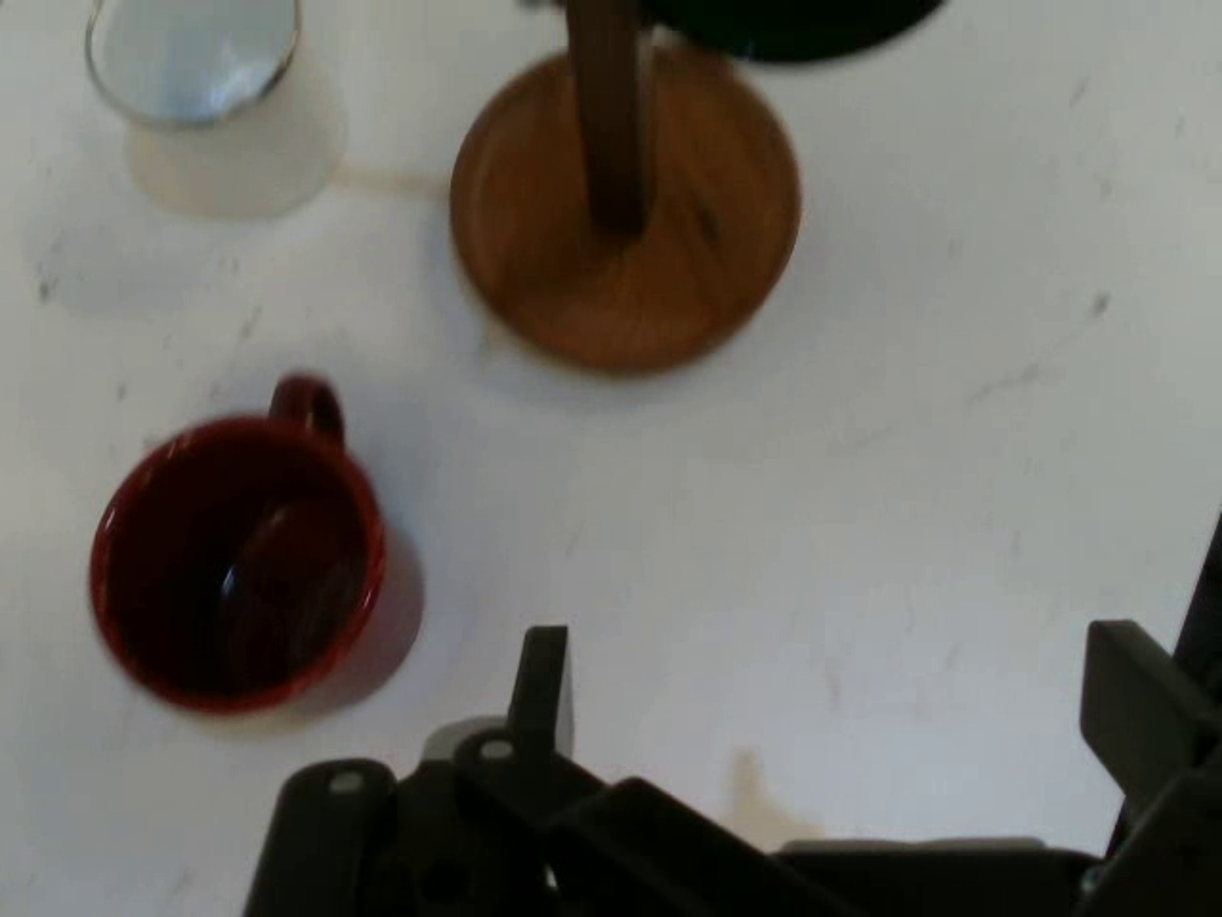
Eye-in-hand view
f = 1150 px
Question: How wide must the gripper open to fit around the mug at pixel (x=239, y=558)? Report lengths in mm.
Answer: 97 mm.

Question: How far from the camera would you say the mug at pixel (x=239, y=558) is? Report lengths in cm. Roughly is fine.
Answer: 48 cm.

